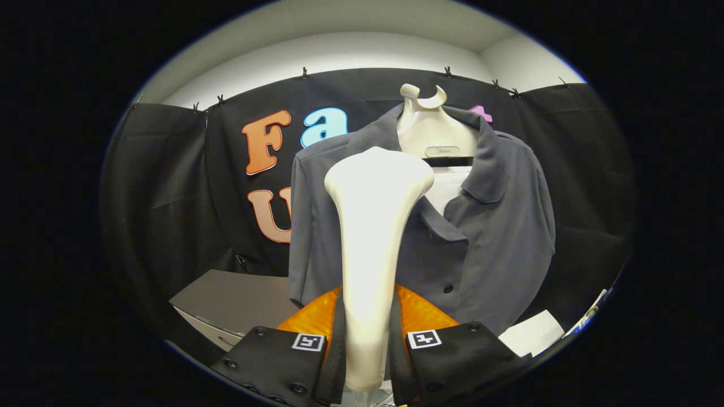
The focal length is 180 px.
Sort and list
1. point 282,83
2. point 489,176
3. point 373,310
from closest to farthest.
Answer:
1. point 373,310
2. point 489,176
3. point 282,83

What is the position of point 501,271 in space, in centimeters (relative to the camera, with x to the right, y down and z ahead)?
(21.2, 11.9, 20.9)

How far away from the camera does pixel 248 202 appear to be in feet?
2.772

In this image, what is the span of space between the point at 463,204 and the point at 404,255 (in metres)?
0.110

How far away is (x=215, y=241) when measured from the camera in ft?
2.504

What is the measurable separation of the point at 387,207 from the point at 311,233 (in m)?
0.141

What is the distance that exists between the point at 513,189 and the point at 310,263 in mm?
314

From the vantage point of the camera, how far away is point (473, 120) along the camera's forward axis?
0.719 feet

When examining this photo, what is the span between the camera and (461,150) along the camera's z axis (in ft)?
0.730

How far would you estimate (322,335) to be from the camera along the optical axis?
0.062 metres

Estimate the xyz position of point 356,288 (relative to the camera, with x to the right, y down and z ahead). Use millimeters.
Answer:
(-7, 60, 104)

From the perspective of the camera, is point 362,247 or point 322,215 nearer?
point 362,247

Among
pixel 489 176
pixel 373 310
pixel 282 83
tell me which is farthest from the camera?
pixel 282 83

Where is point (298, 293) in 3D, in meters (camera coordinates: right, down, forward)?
(-0.090, 0.131, 0.198)

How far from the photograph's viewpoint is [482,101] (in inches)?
30.98

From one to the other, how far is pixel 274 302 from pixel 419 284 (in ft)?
1.346

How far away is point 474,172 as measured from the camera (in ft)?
0.682

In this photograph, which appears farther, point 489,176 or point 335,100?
point 335,100

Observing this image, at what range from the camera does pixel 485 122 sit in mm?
202

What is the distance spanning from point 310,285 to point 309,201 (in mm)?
127

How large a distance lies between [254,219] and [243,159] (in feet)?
1.272

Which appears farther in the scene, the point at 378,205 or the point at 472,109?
the point at 472,109

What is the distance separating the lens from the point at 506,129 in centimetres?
81.2
